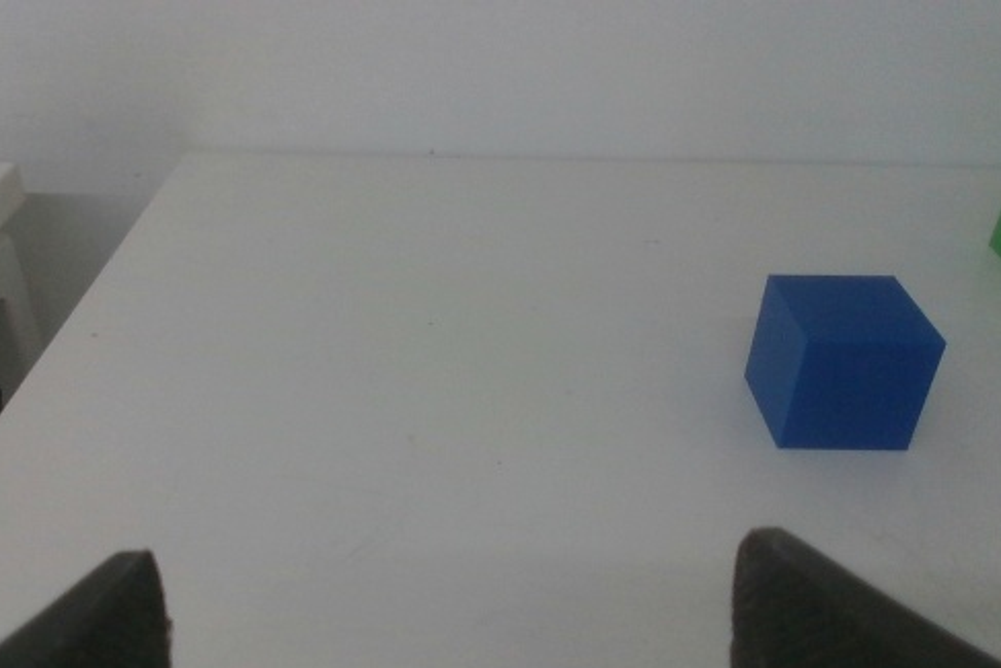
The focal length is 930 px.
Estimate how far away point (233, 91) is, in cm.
60.8
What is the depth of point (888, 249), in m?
0.508
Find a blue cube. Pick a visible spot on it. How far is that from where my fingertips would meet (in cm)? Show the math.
Where the fingertips would meet: at (466, 598), depth ≈ 11.9 cm
Blue cube: at (841, 360), depth ≈ 33.7 cm
Forward = object depth − fingertip depth = 33.7 − 11.9 = 21.8 cm
Right of the fingertips ≈ 14.2 cm
Down from the fingertips ≈ -3.4 cm
Distance = √(forward² + right² + down²) = √(21.8² + 14.2² + (-3.4)²) = 26.2 cm
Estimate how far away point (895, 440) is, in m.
0.360
